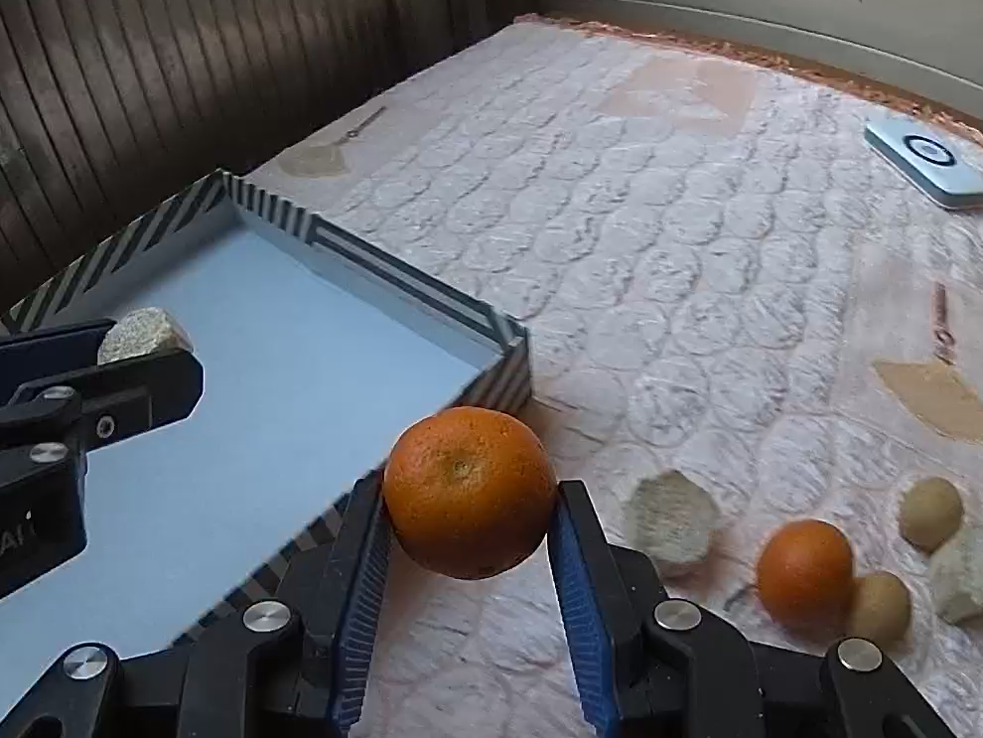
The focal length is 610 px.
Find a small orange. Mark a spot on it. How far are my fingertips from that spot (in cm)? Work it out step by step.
Where the fingertips would meet: at (462, 514), depth ≈ 12.9 cm
Small orange: at (466, 484), depth ≈ 11.1 cm
Forward = object depth - fingertip depth = 11.1 - 12.9 = -1.8 cm
Right of the fingertips ≈ 0.1 cm
Down from the fingertips ≈ -1.1 cm
Total distance = √(forward² + right² + down²) = √((-1.8)² + 0.1² + (-1.1)²) = 2.1 cm
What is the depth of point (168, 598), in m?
0.18
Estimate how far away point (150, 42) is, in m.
0.40
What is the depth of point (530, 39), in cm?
52.6
